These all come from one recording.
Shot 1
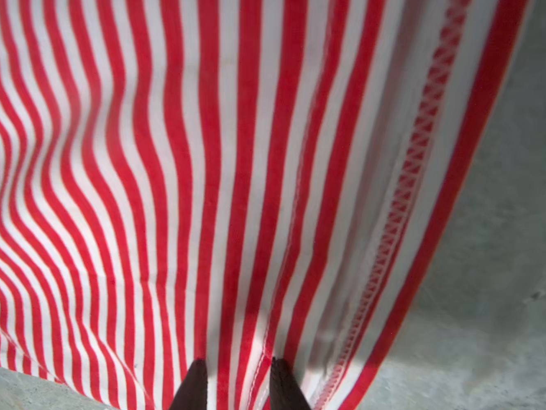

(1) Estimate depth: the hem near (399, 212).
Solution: 7.2 cm
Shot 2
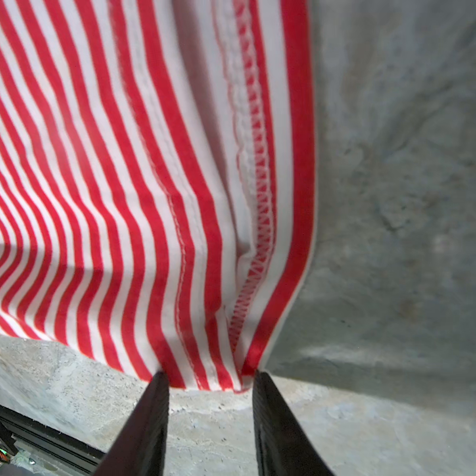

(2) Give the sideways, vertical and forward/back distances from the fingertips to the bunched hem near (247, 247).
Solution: 1.2 cm right / 5.0 cm up / 0.5 cm forward
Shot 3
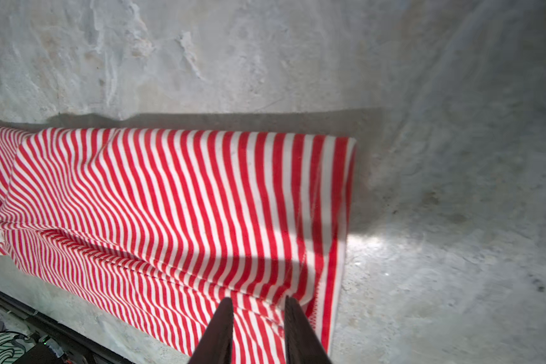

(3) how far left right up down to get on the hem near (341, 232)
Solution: 4.5 cm right / 1.9 cm up
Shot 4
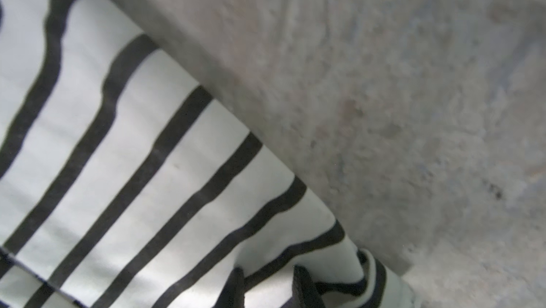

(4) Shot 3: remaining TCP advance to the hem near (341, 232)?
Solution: 2.6 cm
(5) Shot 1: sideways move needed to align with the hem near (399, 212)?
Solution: 4.3 cm right
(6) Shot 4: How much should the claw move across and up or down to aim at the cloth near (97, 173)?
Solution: 5.3 cm left / 4.4 cm up
